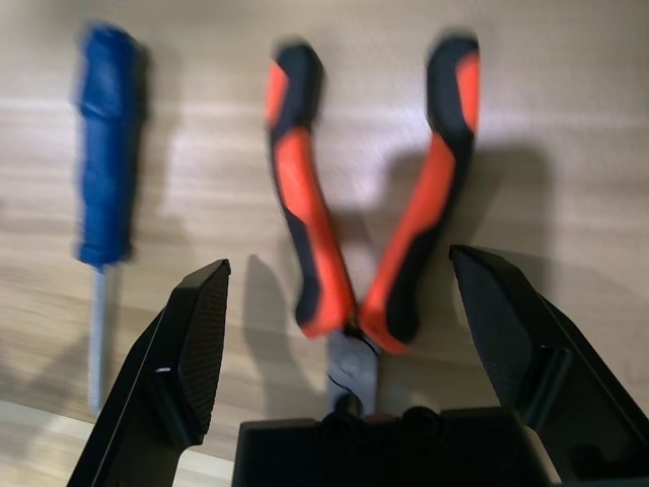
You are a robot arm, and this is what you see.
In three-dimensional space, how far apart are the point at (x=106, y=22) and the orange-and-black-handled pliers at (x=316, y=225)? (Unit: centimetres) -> 12.8 cm
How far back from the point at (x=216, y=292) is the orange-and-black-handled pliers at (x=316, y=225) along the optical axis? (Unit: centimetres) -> 2.7 cm
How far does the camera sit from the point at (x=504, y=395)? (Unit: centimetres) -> 9.3 cm
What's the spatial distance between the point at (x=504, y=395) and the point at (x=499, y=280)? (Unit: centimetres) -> 2.7 cm
